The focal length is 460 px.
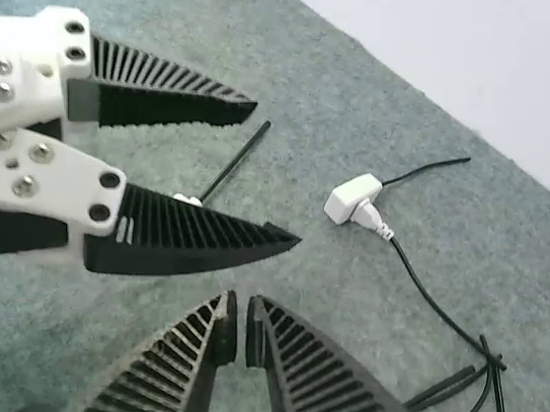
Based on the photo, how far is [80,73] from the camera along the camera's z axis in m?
0.141

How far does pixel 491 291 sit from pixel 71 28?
0.367m

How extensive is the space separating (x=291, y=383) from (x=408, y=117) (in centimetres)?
44.1

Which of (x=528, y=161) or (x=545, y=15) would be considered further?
(x=528, y=161)

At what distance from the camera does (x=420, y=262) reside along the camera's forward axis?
1.270ft

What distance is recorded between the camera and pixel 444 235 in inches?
16.09

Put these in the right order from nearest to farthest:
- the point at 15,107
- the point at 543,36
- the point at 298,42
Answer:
1. the point at 15,107
2. the point at 543,36
3. the point at 298,42

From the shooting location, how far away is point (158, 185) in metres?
0.375

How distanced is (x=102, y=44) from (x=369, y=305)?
0.899 feet

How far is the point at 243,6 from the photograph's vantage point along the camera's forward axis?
538mm

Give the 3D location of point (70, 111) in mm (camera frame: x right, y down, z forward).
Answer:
(-66, -30, 149)

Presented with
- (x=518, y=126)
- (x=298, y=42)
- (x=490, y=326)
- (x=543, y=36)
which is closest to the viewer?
(x=490, y=326)

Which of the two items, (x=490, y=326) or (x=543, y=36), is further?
(x=543, y=36)

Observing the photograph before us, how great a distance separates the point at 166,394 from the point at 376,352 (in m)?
0.276

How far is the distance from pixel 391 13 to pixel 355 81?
0.088 meters

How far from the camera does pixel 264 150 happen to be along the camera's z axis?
16.58 inches

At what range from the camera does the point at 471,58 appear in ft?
1.546

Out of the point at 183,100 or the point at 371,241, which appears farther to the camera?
the point at 371,241

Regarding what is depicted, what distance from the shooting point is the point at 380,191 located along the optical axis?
42.2 centimetres

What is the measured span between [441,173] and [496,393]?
8.14 inches

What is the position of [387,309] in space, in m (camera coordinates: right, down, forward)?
(0.088, 0.081, 0.355)

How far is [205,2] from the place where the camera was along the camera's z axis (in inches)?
20.73

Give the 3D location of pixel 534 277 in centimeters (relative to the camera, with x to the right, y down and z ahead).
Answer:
(22.9, 6.4, 40.2)
